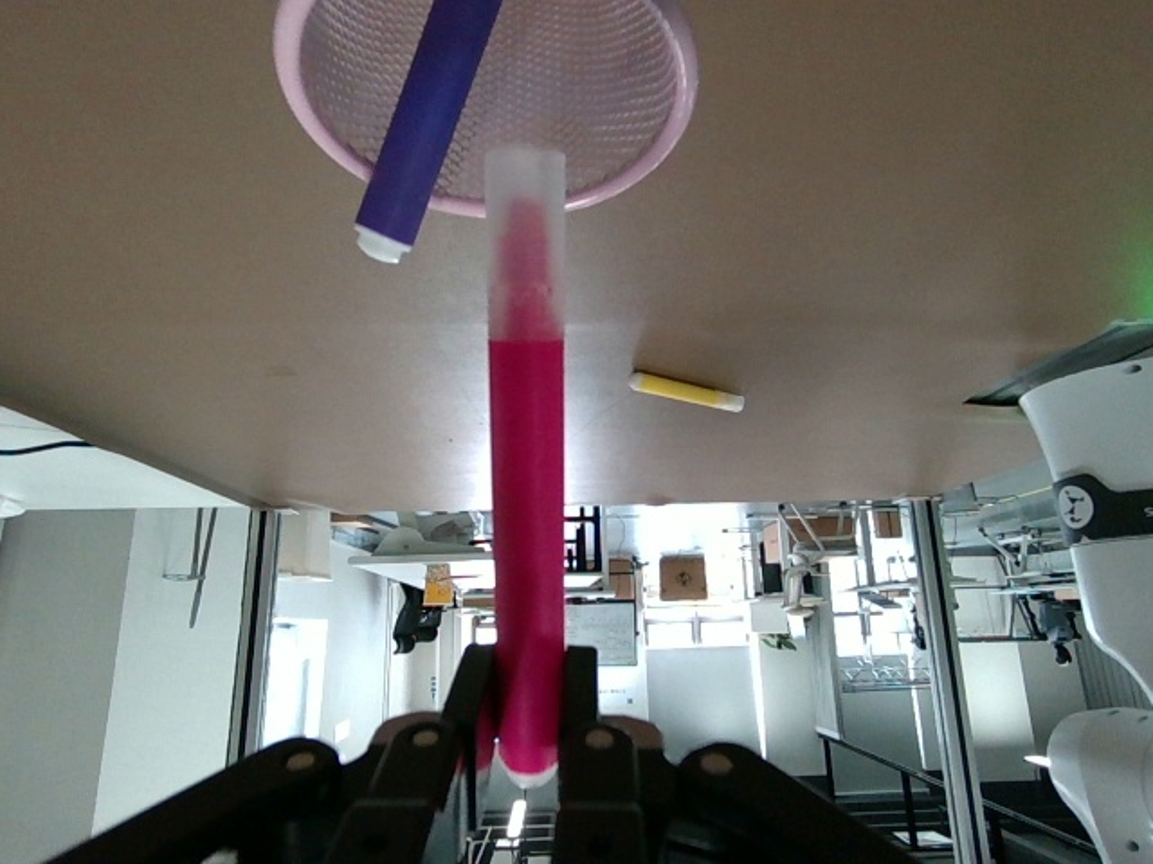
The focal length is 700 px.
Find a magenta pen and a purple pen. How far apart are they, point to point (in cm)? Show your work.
Magenta pen: pixel (526, 452), depth ≈ 13.4 cm
Purple pen: pixel (429, 108), depth ≈ 16.2 cm
Difference in the image plane ≈ 8.3 cm
Depth difference = 16.2 - 13.4 = 2.8 cm
Straight-line distance = √(difference in the image plane² + depth difference²) = √(8.3² + 2.8²) = 8.8 cm
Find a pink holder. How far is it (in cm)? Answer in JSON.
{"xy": [665, 132], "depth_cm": 16.8}
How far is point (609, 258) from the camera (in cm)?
40.1
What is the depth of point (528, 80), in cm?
17.6
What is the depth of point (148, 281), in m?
0.42
